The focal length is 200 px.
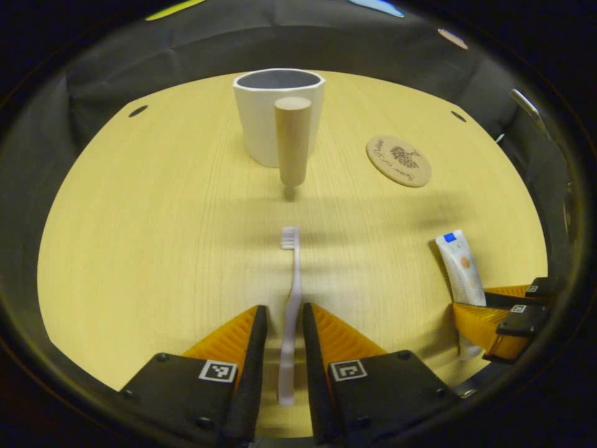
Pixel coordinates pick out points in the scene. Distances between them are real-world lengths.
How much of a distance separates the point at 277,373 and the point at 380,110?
18.51 inches

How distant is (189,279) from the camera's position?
0.516 ft

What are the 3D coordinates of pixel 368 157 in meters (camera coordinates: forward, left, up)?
(0.237, -0.093, 0.098)

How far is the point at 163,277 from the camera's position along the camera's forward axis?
0.509ft

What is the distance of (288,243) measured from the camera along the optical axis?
0.584 ft

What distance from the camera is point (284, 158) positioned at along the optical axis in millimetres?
148

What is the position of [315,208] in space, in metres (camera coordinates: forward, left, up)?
(0.199, -0.017, 0.018)

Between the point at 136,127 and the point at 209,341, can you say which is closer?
the point at 209,341

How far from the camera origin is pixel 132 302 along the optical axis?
0.138 metres

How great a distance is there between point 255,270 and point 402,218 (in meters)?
0.165

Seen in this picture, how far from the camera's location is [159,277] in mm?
155

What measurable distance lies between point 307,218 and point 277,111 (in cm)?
11.5

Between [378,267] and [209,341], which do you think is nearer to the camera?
[209,341]

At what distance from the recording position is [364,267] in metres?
0.173

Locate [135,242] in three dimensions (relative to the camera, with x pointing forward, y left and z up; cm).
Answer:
(16.8, 18.3, -2.4)

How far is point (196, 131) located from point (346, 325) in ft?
1.118

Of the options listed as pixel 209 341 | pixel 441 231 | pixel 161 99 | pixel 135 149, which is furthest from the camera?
pixel 161 99

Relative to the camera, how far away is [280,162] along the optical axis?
156 millimetres

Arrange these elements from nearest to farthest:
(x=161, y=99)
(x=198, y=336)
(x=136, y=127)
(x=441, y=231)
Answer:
1. (x=198, y=336)
2. (x=441, y=231)
3. (x=136, y=127)
4. (x=161, y=99)

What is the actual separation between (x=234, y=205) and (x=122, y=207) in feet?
0.556

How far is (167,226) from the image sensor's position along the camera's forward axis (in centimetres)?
18.0

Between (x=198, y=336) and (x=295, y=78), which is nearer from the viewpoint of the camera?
(x=198, y=336)

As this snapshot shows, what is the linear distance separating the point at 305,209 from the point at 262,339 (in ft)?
0.457
